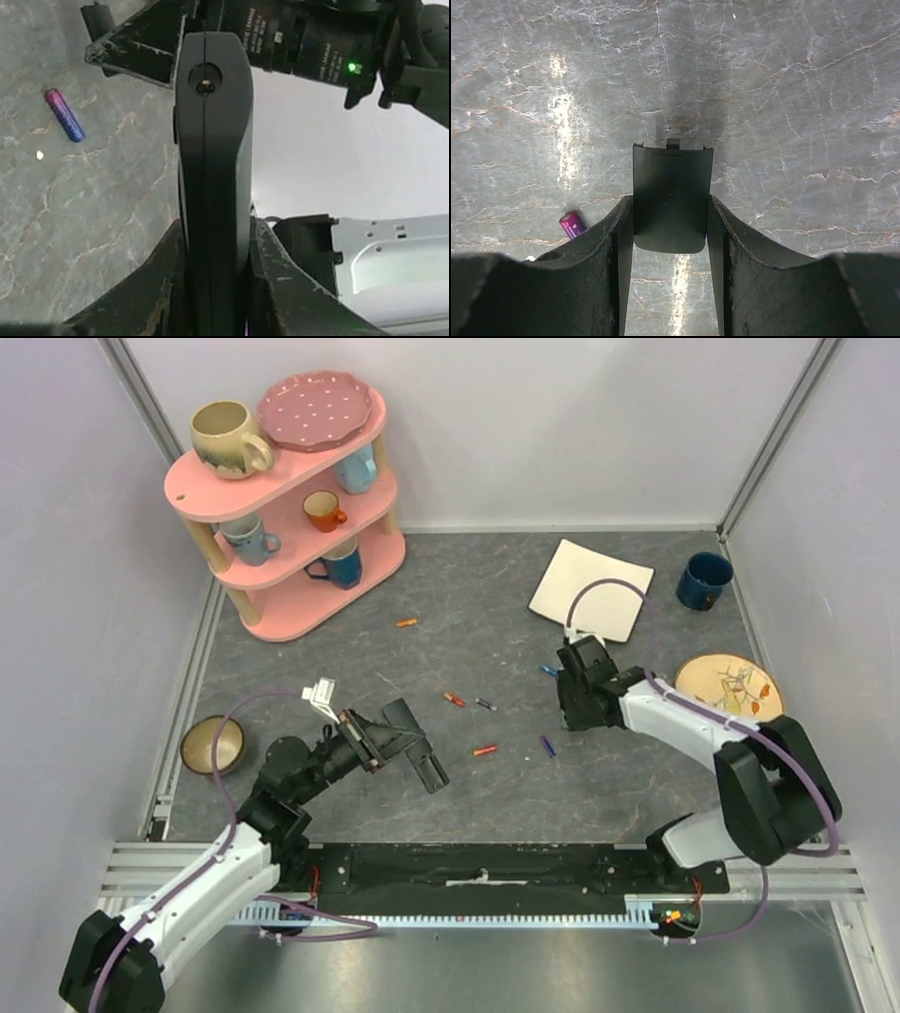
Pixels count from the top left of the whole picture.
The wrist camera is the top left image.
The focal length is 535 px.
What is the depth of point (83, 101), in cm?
42.9
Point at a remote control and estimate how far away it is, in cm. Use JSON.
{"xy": [217, 131], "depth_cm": 8.8}
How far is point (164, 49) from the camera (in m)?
0.39
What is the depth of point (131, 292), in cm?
9.1
